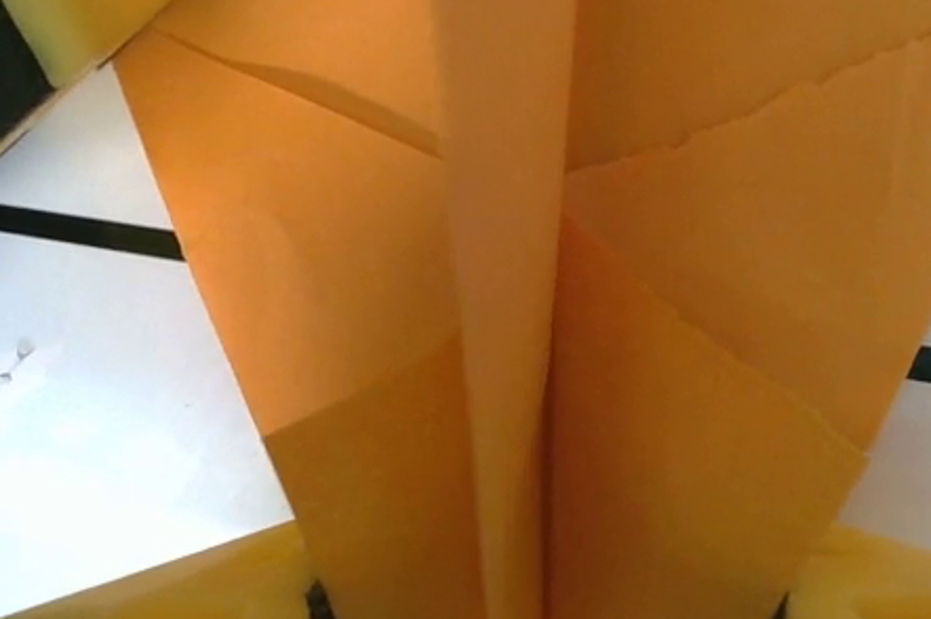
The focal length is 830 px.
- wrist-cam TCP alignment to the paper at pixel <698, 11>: 1.6 cm right, then 5.5 cm up.
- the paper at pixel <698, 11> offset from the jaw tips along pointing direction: 2.1 cm.
